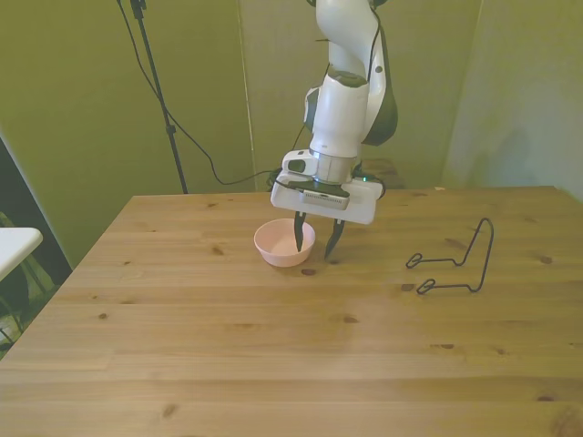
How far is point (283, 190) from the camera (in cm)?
67.6
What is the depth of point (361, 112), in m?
0.589
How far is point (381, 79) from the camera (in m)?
0.698
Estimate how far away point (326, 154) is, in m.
0.619
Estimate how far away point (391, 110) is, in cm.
66.8
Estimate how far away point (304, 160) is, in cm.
63.1
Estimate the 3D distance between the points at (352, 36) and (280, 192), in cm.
34.8
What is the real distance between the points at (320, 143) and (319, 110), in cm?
5.4
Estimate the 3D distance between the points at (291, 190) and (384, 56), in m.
0.324
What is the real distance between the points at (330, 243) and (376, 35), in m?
0.420
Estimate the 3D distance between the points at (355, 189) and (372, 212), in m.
0.054
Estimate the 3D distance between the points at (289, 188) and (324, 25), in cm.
34.7
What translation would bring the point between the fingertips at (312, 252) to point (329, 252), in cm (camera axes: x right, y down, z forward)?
3.2, -0.2, -1.9
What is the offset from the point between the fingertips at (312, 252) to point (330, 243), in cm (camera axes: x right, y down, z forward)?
3.3, -2.1, -2.7
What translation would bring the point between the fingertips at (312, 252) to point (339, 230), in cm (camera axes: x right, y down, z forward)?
4.9, -4.6, -4.1
